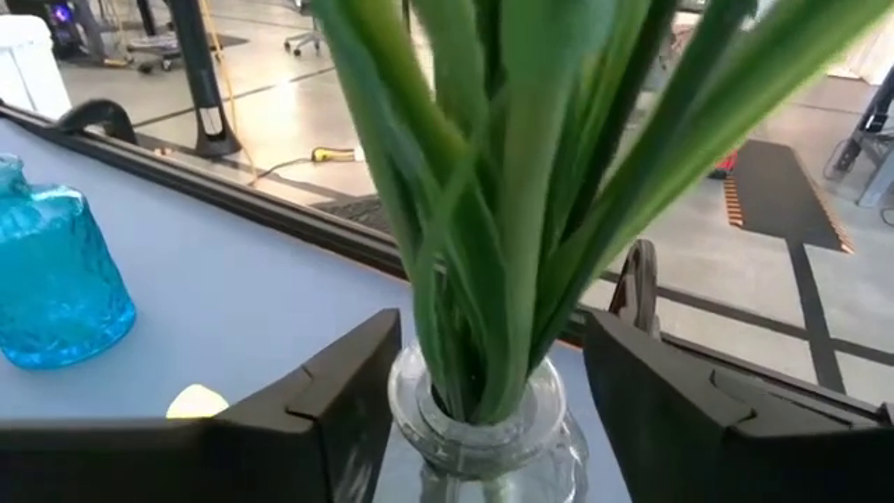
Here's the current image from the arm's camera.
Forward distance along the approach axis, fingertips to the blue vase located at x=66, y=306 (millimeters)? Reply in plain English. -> Around 123 mm forward.
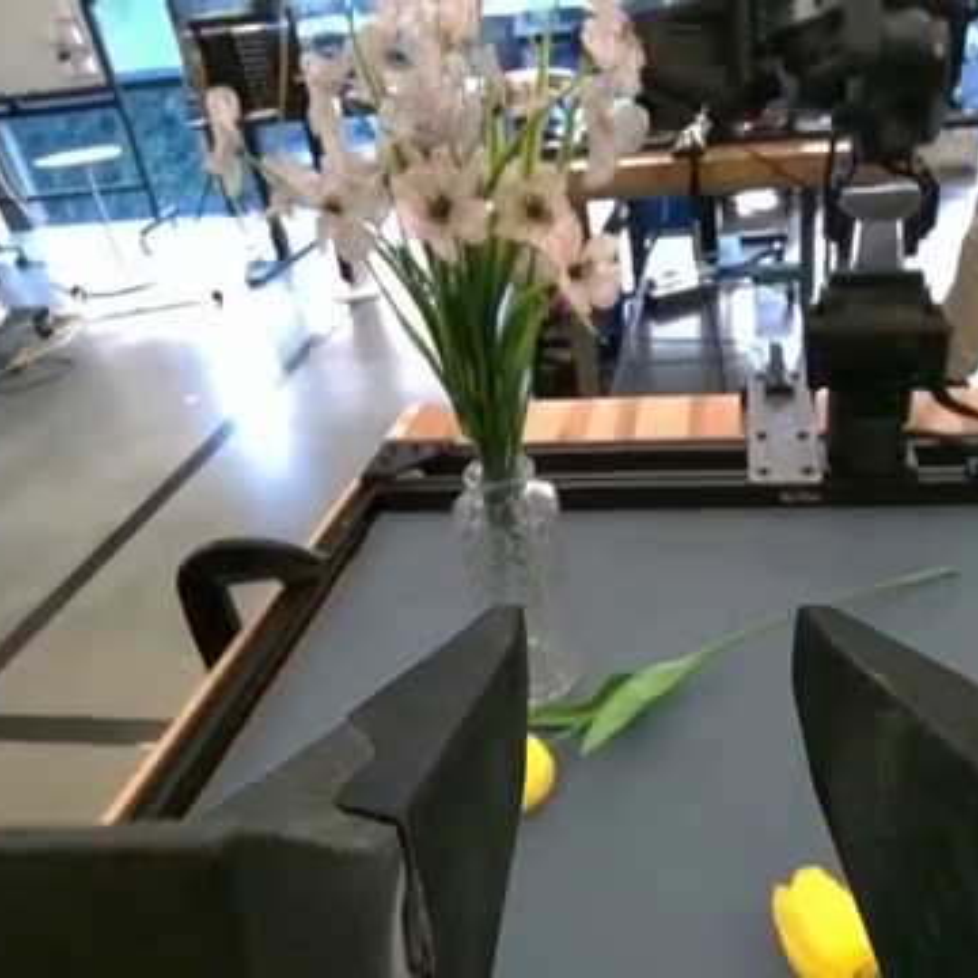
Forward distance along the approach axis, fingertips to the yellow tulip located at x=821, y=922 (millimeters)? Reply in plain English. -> Around 159 mm forward.
